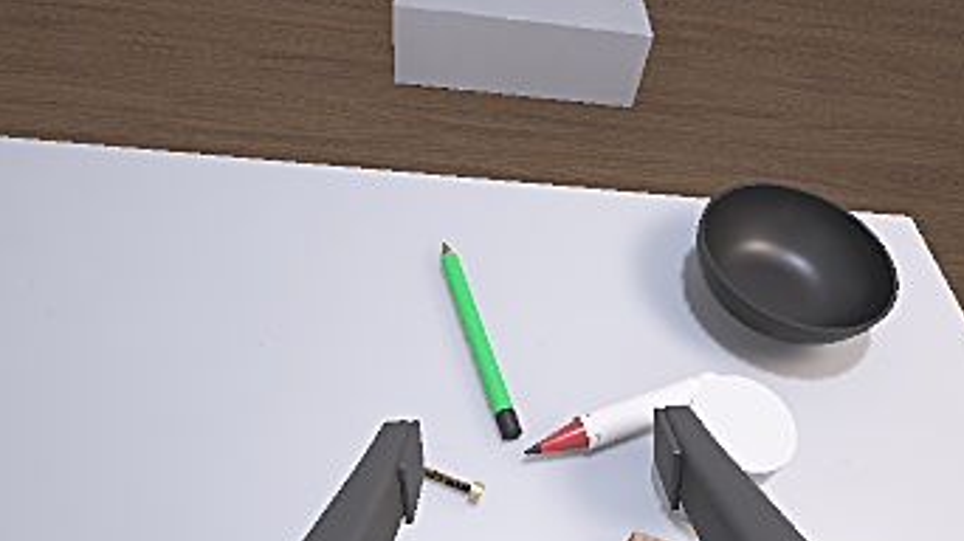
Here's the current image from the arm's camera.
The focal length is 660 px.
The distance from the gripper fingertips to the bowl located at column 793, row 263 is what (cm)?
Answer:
36.0
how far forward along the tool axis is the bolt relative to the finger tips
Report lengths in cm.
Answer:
14.8
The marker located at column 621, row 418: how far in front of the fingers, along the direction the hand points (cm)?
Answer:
17.6
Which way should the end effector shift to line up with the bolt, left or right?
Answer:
left
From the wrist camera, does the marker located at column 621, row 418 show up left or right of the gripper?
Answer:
right
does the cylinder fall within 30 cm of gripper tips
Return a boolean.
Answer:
True
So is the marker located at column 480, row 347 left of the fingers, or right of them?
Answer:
left
